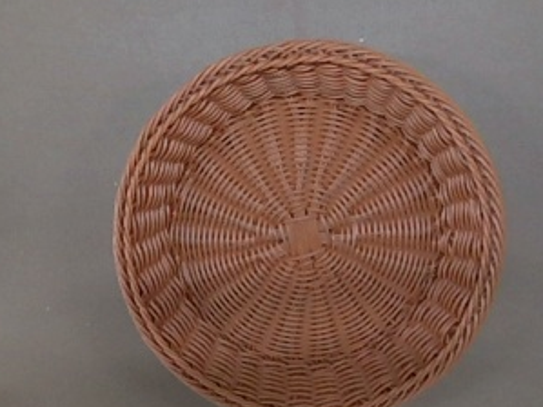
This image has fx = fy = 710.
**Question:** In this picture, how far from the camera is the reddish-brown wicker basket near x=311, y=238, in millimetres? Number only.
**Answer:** 569

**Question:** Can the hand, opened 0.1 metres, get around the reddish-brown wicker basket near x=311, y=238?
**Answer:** No

